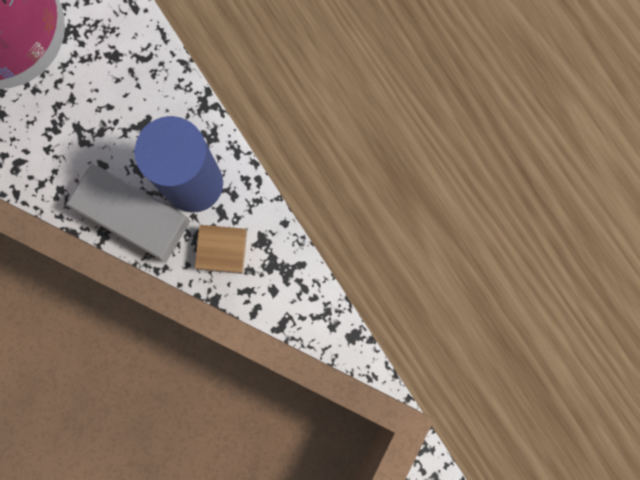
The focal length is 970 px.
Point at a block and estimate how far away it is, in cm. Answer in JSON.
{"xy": [221, 249], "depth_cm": 47.8}
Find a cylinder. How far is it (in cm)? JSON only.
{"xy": [179, 163], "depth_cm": 41.4}
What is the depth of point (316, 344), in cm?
48.6
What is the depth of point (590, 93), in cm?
126.9
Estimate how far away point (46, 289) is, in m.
0.485
